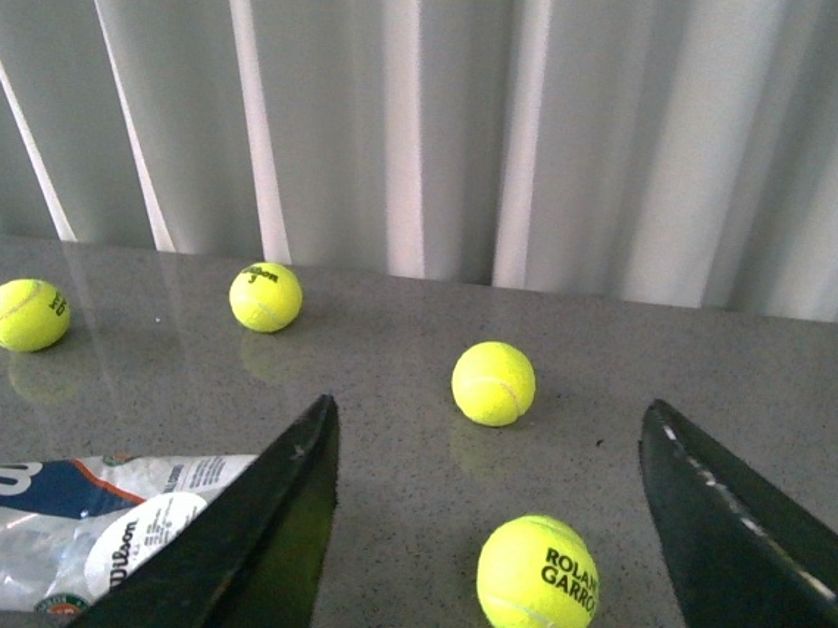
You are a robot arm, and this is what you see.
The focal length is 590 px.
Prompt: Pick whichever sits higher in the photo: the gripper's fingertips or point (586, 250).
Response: point (586, 250)

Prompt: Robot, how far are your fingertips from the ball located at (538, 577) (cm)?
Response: ~24.2 cm

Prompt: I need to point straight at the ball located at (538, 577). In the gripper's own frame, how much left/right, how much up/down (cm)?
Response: 4.6 cm right / 21.2 cm down

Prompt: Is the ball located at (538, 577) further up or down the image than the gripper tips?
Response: down

